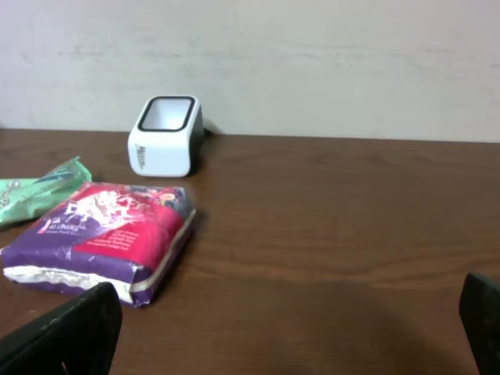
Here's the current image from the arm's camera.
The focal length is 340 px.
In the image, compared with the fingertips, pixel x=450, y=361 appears lower.
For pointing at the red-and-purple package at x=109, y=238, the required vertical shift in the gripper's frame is down.
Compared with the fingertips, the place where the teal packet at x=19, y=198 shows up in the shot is higher.
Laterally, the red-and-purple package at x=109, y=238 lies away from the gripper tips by 150 mm left.
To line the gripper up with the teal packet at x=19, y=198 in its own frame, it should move 304 mm left and 101 mm down.
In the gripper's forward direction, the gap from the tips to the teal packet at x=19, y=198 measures 268 mm.
